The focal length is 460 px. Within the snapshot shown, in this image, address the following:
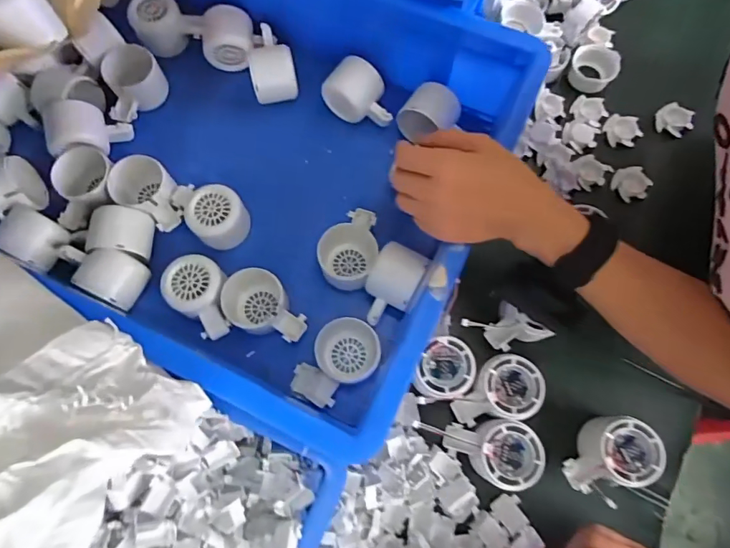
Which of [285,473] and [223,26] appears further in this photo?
[223,26]

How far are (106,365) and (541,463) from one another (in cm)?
35.7

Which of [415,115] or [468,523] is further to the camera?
[415,115]

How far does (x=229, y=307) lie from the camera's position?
0.475 metres

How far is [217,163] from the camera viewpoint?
528 mm

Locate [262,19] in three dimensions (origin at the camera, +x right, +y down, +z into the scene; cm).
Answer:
(-11.9, -29.5, 53.7)

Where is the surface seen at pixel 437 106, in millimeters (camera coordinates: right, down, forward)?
(76, -175, 486)

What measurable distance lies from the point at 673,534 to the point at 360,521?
1042mm

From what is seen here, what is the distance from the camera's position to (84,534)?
22.5 centimetres

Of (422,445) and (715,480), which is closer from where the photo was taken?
(422,445)

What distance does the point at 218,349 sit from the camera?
0.457m

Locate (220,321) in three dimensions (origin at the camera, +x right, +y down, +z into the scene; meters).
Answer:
(-0.141, 0.047, 0.453)

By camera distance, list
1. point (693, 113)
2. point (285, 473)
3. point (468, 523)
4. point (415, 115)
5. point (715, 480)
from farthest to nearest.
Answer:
point (715, 480)
point (693, 113)
point (415, 115)
point (468, 523)
point (285, 473)

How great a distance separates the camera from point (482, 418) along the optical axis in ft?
1.472

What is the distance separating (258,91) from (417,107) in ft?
0.588

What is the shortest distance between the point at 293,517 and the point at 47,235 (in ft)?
1.193

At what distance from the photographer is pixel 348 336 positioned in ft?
1.552

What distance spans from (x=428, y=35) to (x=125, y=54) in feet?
1.113

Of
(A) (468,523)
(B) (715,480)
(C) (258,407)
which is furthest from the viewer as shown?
(B) (715,480)

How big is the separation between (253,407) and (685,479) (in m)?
1.207

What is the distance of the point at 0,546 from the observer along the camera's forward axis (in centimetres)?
19.3

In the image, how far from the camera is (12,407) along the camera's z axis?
242 millimetres

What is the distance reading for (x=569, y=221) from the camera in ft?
1.111
